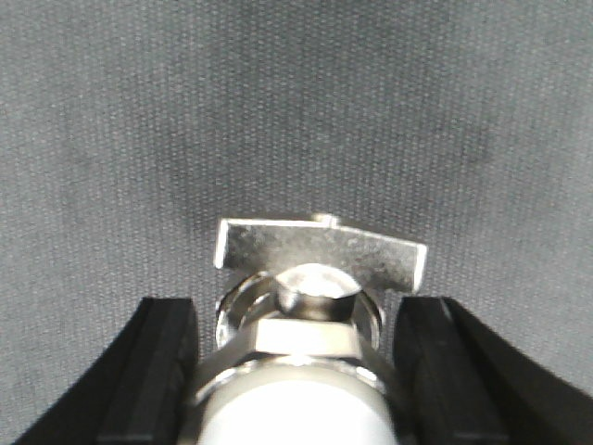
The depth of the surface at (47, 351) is 16.3cm.
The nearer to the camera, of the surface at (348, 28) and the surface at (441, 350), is the surface at (441, 350).
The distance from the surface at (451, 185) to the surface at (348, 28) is 5.7cm.
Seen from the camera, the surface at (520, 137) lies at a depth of 14.0cm.
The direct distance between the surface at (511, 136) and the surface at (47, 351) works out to 17.1cm.
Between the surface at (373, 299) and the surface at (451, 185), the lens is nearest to the surface at (373, 299).
